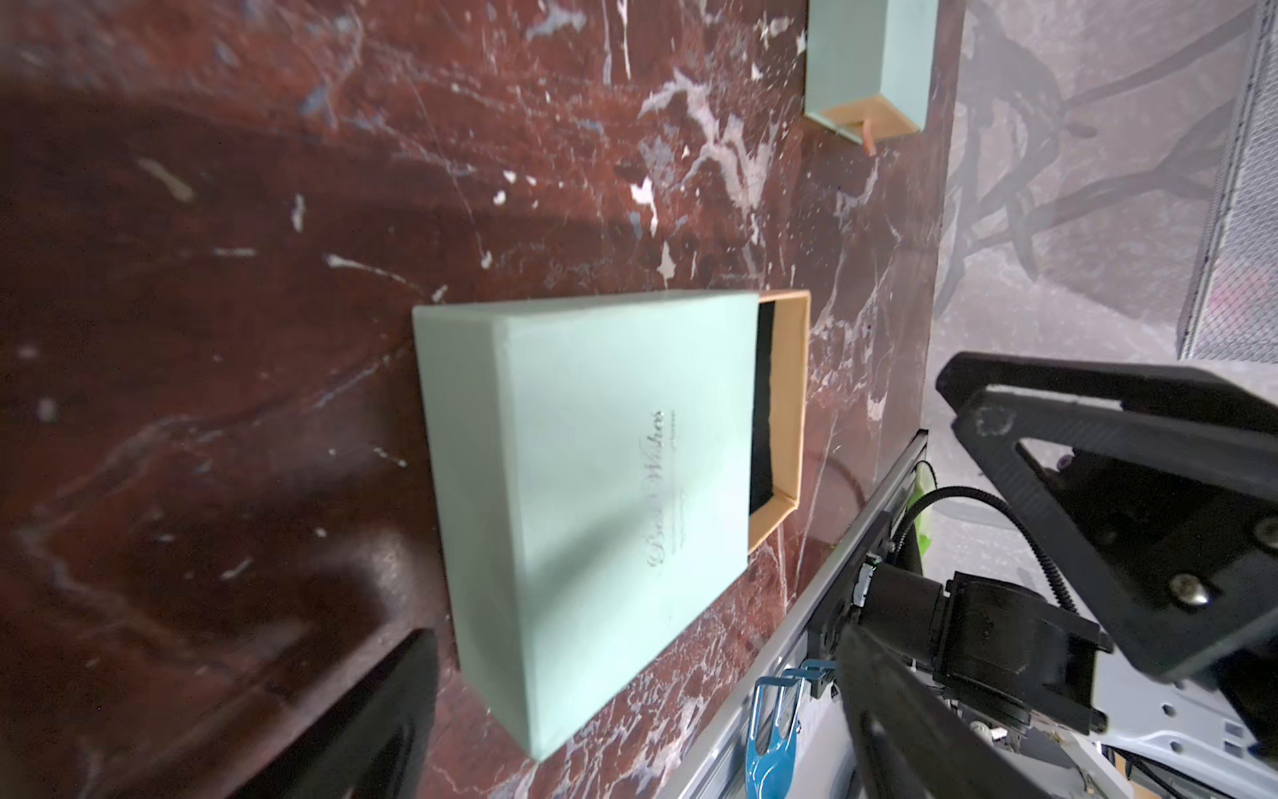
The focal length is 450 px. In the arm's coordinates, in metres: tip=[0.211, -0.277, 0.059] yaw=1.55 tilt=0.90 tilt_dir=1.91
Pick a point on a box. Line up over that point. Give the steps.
Box: pixel (588, 401)
Going straight down, the gripper lands at: (596, 625)
Error right in the picture ≈ -0.002 m
Error up in the picture ≈ 0.049 m
Picture right, in the arm's axes = (cos(yaw), sin(yaw)) = (cos(1.55), sin(1.55)) = (0.021, 1.000)
Picture up, in the arm's axes = (-sin(yaw), cos(yaw)) = (-1.000, 0.021)
Move = error right × picture right + error up × picture up = -0.002 × (0.021, 1.000) + 0.049 × (-1.000, 0.021) = (-0.049, -0.001) m
New position = tip + move = (0.211, -0.277) + (-0.049, -0.001) = (0.162, -0.278) m
Length of the move = √((-0.049)² + (-0.001)²) = 0.049 m
Already lined up (within 0.02 m)? 0.049 ≥ 0.02, so no
